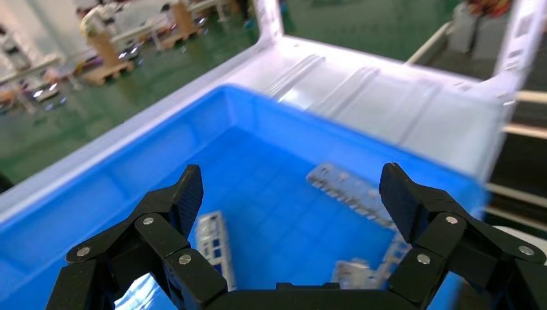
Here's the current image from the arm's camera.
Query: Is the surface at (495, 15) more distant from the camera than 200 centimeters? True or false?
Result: False
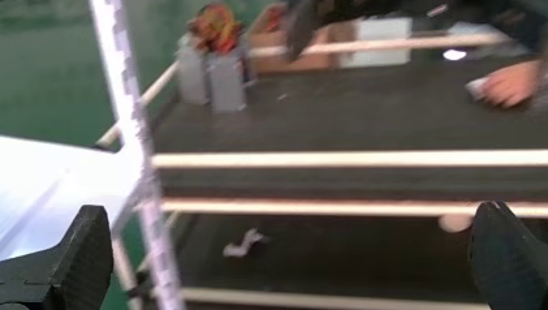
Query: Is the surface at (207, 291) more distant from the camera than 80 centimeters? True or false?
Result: True
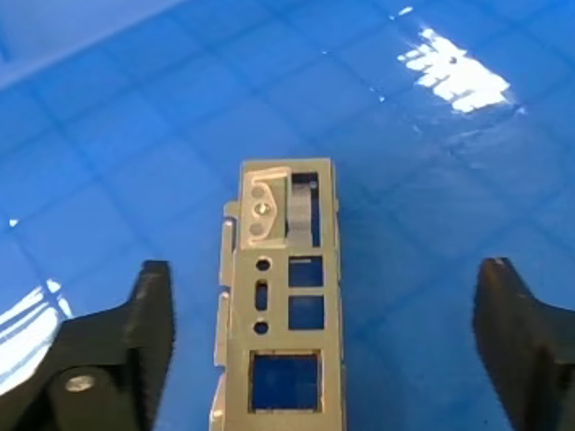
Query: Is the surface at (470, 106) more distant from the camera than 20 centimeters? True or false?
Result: True
